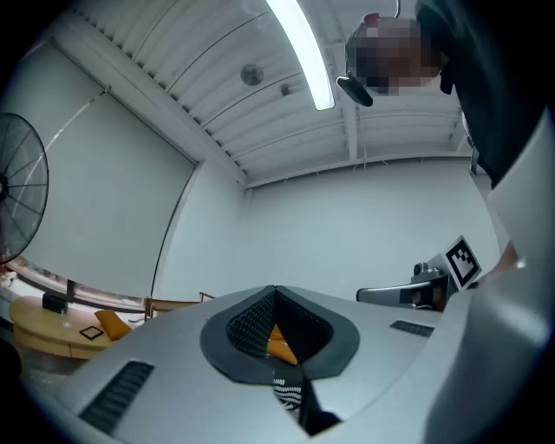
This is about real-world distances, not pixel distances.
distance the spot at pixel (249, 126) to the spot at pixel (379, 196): 1.98 meters
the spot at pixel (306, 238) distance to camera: 1.67 meters
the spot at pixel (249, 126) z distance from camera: 1.53 meters
